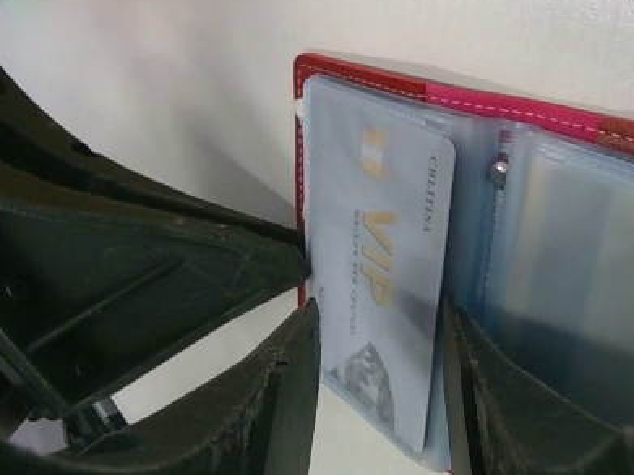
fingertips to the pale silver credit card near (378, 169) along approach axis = 3.2 cm
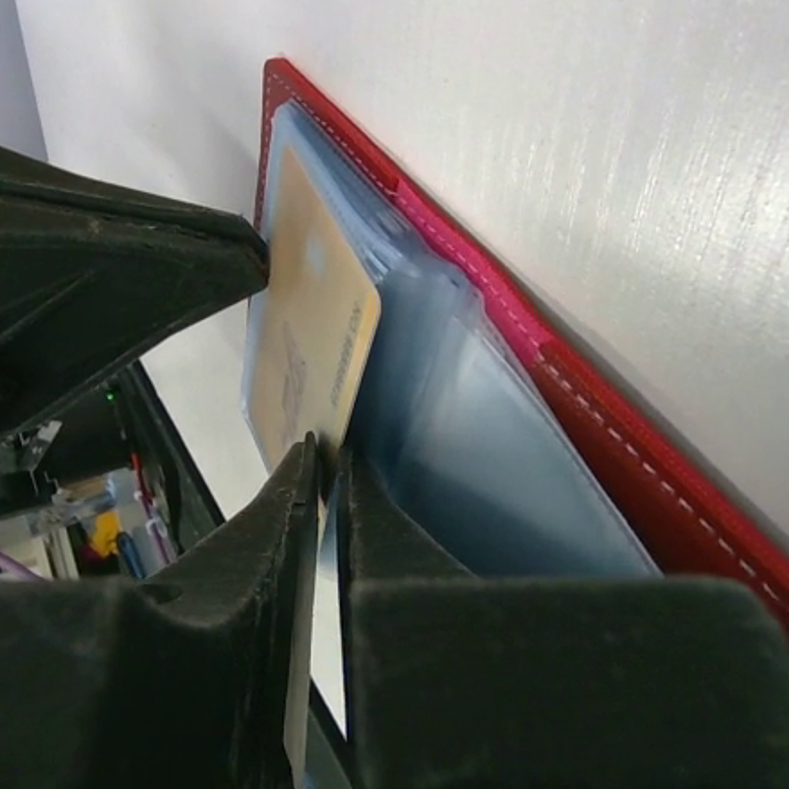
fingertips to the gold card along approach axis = 1.4 cm
